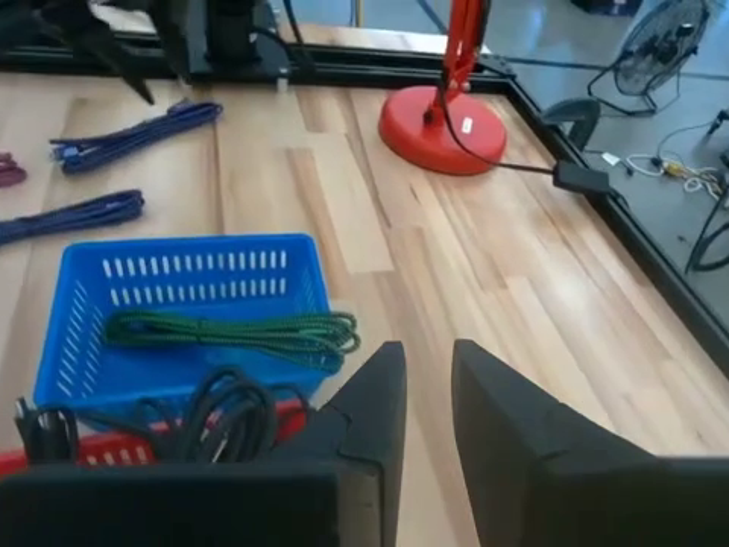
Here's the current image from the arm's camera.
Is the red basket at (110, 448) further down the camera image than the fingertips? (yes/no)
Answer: yes
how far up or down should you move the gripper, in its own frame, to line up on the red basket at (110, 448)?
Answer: 9.9 centimeters down
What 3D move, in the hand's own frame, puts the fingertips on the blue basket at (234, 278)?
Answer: 11.7 centimeters to the left / 6.8 centimeters down / 23.1 centimeters forward
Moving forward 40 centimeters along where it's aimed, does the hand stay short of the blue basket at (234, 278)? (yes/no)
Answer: no
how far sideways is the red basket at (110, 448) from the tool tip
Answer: 13.8 centimeters to the left
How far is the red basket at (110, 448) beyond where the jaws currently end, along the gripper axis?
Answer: around 8.9 centimeters
